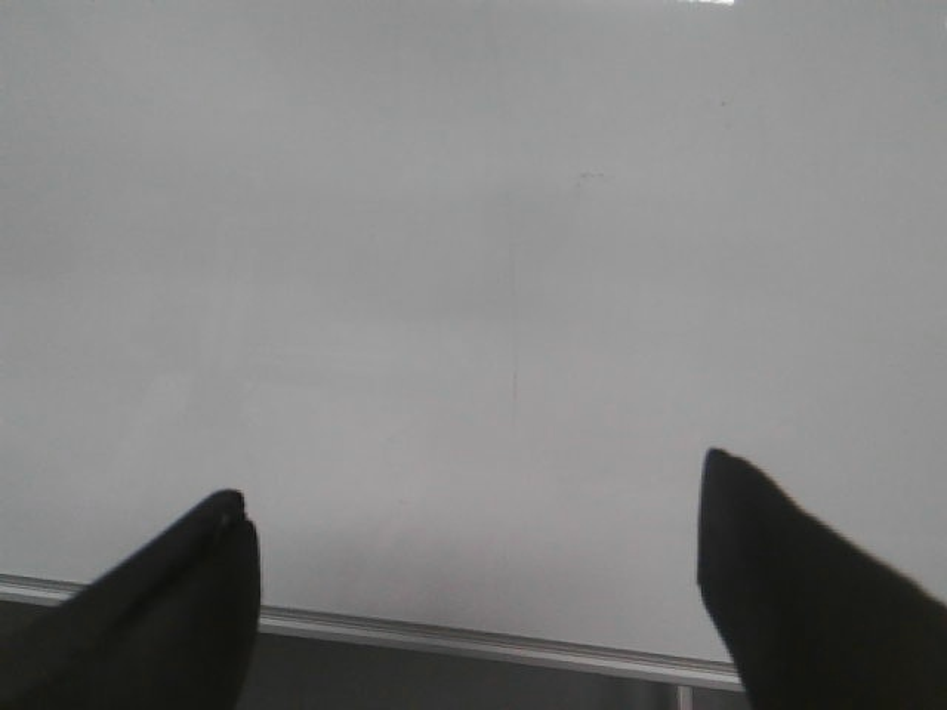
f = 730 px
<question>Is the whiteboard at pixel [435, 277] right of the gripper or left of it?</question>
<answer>left</answer>
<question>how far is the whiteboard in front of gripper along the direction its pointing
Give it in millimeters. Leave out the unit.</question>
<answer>200</answer>
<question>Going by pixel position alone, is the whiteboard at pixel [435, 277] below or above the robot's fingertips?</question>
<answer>above</answer>
